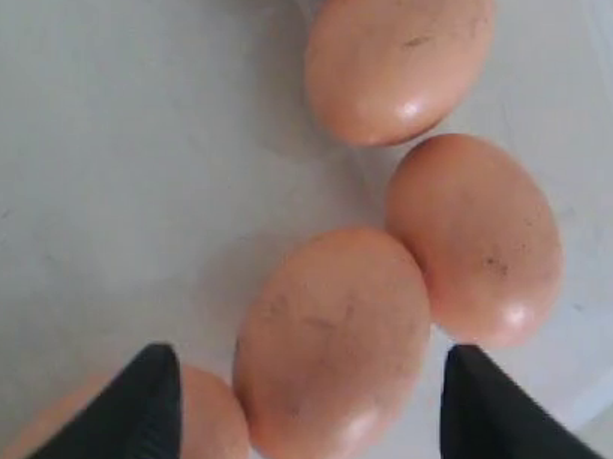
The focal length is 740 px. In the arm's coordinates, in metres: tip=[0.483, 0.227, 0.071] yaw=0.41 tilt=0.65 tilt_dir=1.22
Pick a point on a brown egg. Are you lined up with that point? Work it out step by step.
Brown egg: at (468, 210)
Spot straight below the gripper: (240, 391)
Error right in the image ≈ 0.058 m
Error up in the image ≈ 0.040 m
Image right, in the arm's axes = (cos(yaw), sin(yaw)) = (cos(0.41), sin(0.41)) = (0.917, 0.399)
Image up, in the arm's axes = (-sin(yaw), cos(yaw)) = (-0.399, 0.917)
Move = error right · image right + error up · image up = 0.058 · (0.917, 0.399) + 0.040 · (-0.399, 0.917) = (0.037, 0.060) m
Goal = tip + move = (0.483, 0.227) + (0.037, 0.060) = (0.520, 0.287) m
Distance to move = √(0.037² + 0.060²) = 0.070 m
Lined up (within 0.02 m)? 0.070 ≥ 0.02, so no
